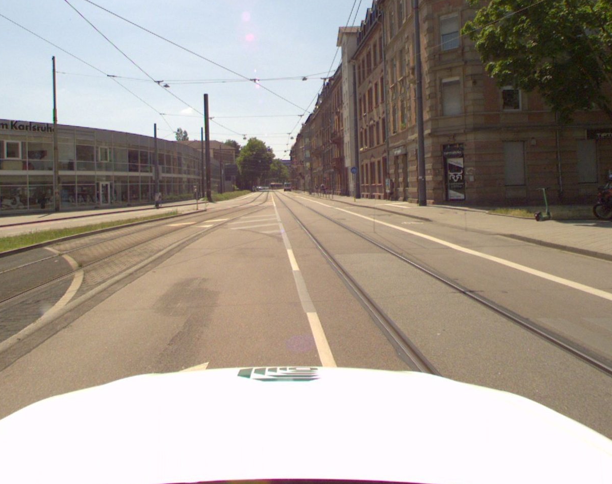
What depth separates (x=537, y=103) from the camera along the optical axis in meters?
26.4

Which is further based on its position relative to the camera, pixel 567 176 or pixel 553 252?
pixel 567 176

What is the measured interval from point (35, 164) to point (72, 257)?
3406 cm

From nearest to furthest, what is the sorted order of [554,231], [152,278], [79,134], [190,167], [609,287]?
1. [609,287]
2. [152,278]
3. [554,231]
4. [79,134]
5. [190,167]

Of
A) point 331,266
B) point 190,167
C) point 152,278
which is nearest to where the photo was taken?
point 152,278

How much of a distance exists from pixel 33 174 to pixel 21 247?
2947cm

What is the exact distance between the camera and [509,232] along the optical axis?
14.4 m

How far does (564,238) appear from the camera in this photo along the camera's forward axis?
12470 mm

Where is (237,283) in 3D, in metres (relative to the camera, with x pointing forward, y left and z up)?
(7.78, 1.09, -0.62)

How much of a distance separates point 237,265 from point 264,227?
8879 mm

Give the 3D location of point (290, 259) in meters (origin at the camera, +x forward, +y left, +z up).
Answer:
(10.33, 0.34, -0.33)

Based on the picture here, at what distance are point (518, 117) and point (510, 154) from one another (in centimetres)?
198

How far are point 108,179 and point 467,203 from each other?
3380 centimetres

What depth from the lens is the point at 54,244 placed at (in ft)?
45.1

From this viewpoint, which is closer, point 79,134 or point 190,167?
point 79,134

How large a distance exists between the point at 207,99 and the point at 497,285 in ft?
177

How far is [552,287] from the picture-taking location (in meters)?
7.36

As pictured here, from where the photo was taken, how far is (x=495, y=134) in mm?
26446

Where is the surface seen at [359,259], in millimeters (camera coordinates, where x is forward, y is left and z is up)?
(10063, -1054, -315)

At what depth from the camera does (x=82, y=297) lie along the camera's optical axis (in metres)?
6.68

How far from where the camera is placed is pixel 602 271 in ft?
28.6

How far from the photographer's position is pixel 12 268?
9.76 meters

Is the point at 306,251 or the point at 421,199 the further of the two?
the point at 421,199
